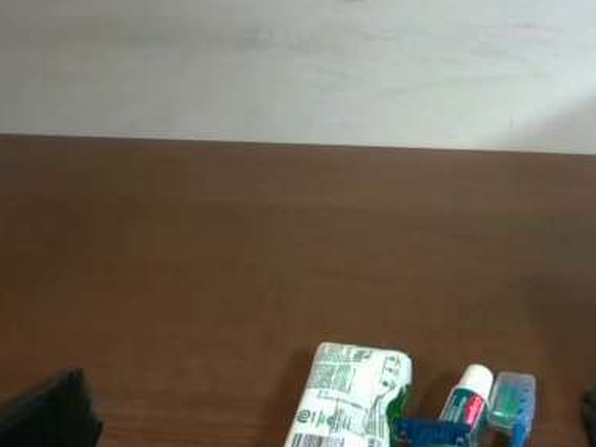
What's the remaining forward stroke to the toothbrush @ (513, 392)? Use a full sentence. Ignoring sideways offset, the toothbrush @ (513, 392) is ahead of the fingertips along the gripper's pointing direction by 14.3 centimetres.
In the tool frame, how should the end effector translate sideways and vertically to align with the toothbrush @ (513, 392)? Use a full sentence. To center the toothbrush @ (513, 392) on the tool axis, the gripper moves 9.6 centimetres to the right and 14.6 centimetres down.
